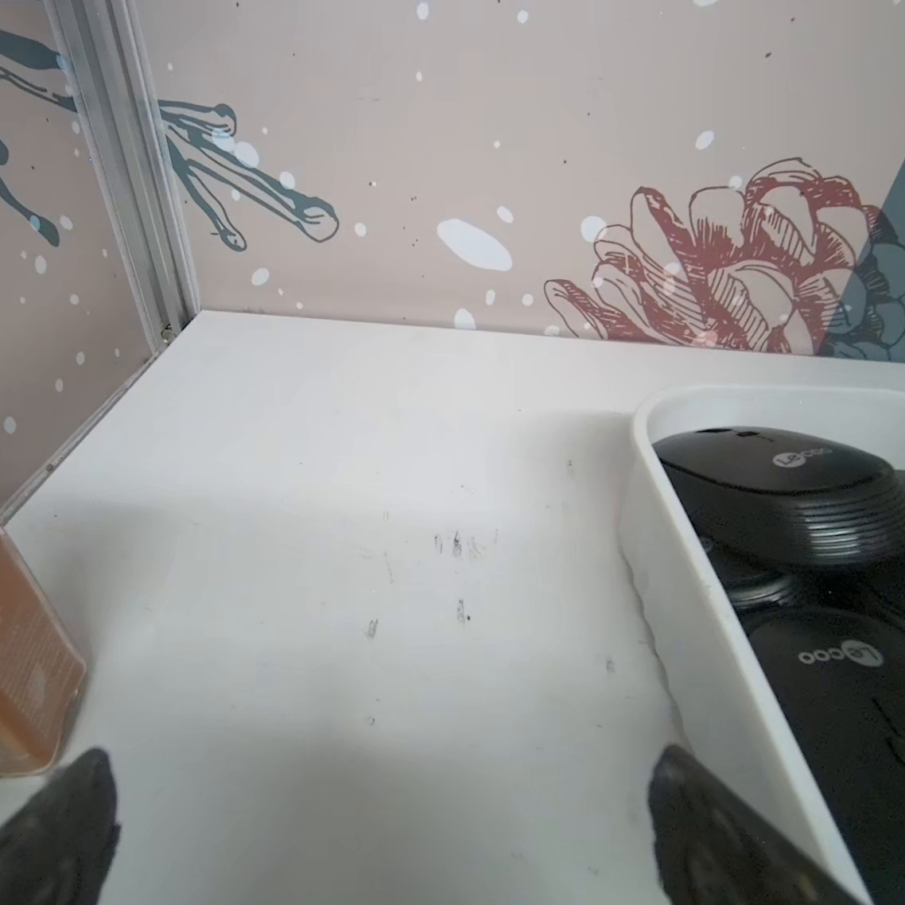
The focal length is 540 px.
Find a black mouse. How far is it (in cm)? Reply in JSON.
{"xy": [804, 502], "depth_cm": 18.2}
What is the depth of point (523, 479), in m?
0.301
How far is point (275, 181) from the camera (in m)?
0.435
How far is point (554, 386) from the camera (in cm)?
36.9
